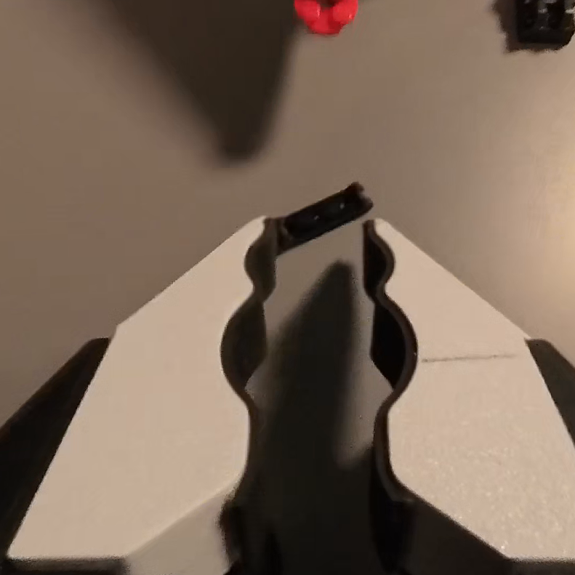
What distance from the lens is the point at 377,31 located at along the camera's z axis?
0.616 feet

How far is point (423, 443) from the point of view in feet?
0.251

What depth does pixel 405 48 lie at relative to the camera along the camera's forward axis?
0.185 m

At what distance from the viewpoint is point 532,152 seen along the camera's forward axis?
168 millimetres

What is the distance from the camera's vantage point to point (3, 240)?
0.574 ft

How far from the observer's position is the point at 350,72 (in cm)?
18.4

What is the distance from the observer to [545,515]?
0.219ft

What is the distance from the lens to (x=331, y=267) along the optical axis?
0.162m
